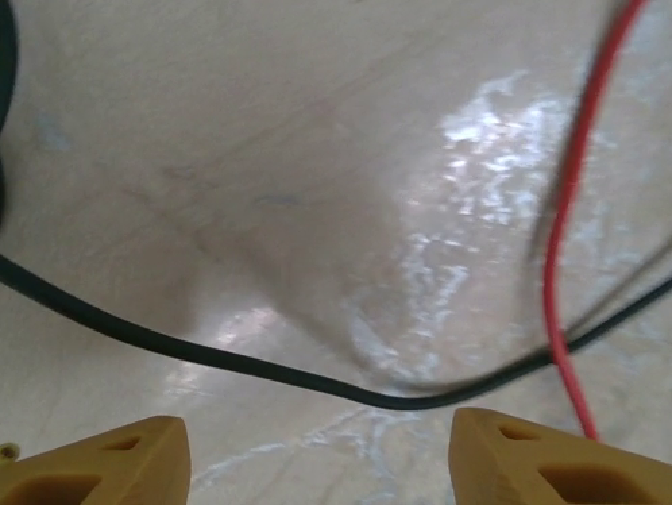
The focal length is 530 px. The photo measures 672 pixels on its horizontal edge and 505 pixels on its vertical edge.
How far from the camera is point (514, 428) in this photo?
8.4 cm

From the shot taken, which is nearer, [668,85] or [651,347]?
[668,85]

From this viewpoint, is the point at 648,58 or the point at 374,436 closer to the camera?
the point at 648,58

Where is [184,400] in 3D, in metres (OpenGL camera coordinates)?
(-0.034, -0.033, -0.118)

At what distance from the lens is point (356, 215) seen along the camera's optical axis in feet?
0.36

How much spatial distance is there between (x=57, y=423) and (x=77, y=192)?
53 mm

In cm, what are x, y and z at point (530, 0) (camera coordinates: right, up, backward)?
(3.7, 4.8, -10.1)

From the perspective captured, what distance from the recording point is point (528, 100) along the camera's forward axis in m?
0.11

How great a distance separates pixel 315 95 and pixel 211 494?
0.321ft

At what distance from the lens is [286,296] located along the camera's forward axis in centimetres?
11.4

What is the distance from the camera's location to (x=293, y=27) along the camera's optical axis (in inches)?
3.72

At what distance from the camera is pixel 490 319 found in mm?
126

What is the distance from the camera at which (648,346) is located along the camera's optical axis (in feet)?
0.46

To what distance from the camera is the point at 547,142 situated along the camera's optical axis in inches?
4.44

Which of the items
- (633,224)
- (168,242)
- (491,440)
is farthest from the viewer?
(633,224)

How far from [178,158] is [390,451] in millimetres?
89

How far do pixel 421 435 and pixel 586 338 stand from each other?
48 mm

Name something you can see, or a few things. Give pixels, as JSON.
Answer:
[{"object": "thin black cable", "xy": [221, 357]}]
